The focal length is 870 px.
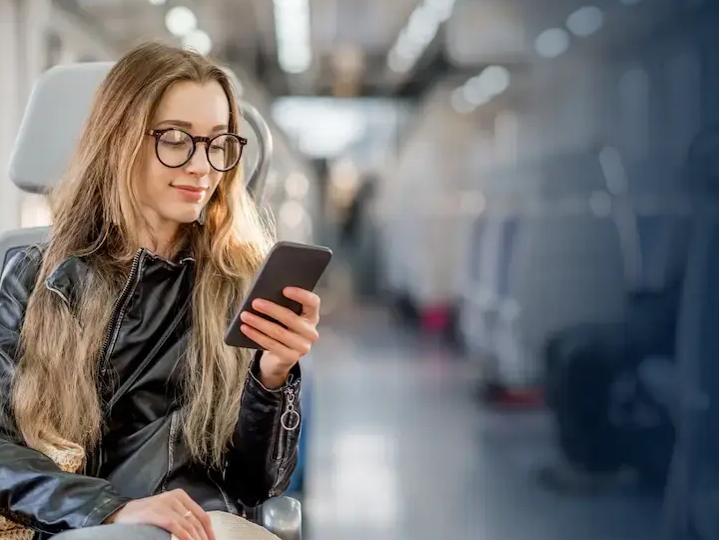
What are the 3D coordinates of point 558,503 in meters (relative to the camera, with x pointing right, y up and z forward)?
(0.78, -0.92, 3.41)

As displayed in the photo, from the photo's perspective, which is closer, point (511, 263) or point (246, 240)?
point (246, 240)

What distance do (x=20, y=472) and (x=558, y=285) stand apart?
10.5 feet

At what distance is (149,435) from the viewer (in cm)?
127

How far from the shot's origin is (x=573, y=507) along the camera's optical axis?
3362 mm

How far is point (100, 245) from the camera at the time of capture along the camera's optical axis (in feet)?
4.26

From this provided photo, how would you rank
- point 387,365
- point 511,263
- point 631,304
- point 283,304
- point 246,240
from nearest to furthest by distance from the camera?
1. point 283,304
2. point 246,240
3. point 631,304
4. point 511,263
5. point 387,365

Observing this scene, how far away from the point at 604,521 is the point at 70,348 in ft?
8.06

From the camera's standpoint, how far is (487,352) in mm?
5120

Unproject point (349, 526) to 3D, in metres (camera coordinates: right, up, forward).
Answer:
(-0.04, -0.91, 3.09)

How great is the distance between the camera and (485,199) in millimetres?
5499

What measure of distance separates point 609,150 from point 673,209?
0.58 meters

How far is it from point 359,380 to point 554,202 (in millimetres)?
2673

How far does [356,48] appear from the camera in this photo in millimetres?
10989

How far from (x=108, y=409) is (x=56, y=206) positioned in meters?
0.33

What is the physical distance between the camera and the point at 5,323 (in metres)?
1.24

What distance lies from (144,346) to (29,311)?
0.17 metres

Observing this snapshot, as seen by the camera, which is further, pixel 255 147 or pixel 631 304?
pixel 631 304

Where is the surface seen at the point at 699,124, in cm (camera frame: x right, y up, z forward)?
(71, 30, 181)

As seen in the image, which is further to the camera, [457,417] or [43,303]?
[457,417]

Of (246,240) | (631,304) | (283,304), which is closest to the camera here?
(283,304)

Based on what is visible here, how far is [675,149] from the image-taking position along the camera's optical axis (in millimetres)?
2066

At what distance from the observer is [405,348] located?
8.32 m
